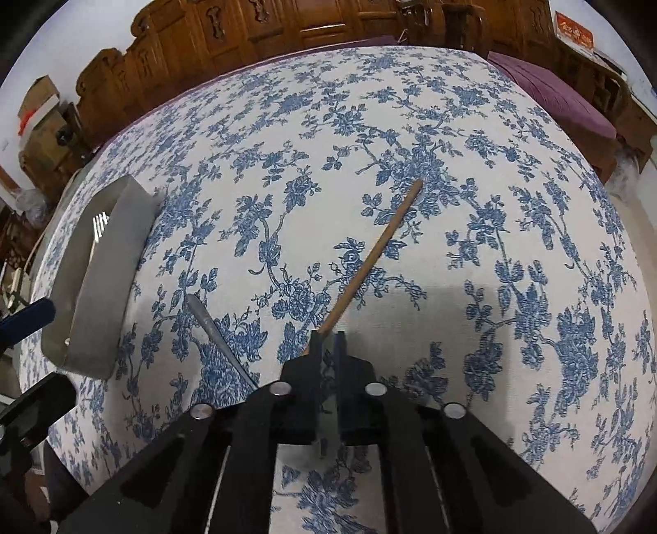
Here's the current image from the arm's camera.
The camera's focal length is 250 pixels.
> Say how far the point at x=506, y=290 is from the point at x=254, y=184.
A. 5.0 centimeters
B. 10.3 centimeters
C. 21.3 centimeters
C.
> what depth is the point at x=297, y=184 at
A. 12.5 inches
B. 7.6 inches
B.
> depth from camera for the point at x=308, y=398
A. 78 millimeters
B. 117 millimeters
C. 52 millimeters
A.
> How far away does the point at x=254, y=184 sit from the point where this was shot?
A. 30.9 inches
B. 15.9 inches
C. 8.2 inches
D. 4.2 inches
C.
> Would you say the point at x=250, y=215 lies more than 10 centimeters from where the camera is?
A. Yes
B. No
A.
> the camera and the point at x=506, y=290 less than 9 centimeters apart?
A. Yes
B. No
B.
